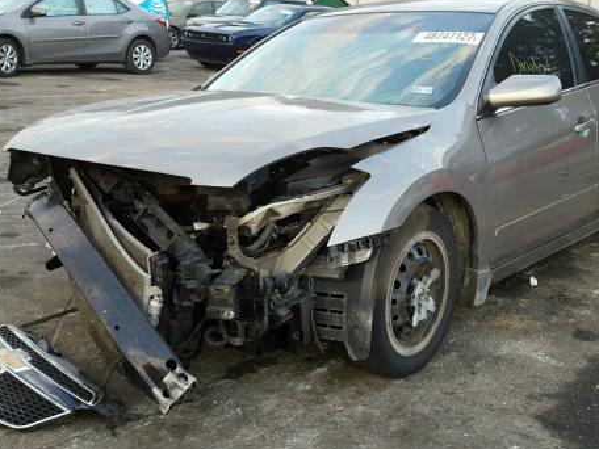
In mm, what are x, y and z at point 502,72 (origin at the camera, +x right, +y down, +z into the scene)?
(1024, -766, 4142)

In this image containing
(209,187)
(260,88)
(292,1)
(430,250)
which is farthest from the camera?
(292,1)

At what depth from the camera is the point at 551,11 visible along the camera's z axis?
4771mm

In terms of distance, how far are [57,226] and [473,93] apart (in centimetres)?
198

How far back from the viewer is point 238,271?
10.2 ft

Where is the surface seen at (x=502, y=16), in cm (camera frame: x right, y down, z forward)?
(107, -110, 432)

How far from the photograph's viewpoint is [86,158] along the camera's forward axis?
127 inches

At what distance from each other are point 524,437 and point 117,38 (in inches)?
533

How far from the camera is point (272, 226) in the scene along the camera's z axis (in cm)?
324

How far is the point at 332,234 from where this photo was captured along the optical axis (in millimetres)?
3122

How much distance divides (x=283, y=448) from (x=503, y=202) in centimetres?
168

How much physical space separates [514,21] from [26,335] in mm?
2888

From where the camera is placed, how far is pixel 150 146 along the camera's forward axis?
3215 mm

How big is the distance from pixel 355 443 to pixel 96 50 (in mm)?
13202

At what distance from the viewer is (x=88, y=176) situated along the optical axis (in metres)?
3.61

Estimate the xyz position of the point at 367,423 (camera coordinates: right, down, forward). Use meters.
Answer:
(0.26, 0.76, 3.22)

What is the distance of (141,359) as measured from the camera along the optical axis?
3.03m

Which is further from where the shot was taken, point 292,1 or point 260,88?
point 292,1

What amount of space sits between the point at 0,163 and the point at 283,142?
514 cm

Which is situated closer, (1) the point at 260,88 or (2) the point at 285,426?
(2) the point at 285,426

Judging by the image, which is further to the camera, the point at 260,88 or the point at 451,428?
the point at 260,88

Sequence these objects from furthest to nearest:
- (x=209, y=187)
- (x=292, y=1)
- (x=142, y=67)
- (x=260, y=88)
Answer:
(x=292, y=1) → (x=142, y=67) → (x=260, y=88) → (x=209, y=187)

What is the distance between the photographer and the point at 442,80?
3976 mm
